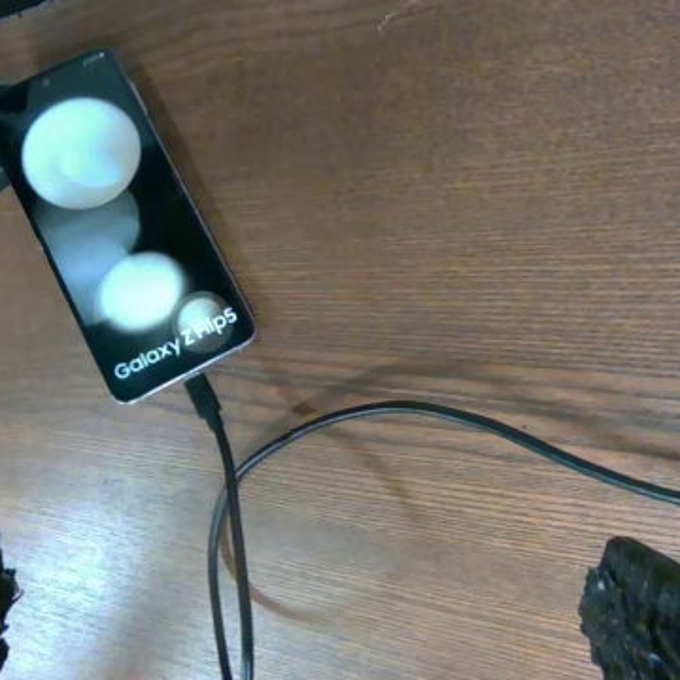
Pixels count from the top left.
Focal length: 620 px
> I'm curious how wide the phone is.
71 millimetres
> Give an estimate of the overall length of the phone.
162 millimetres
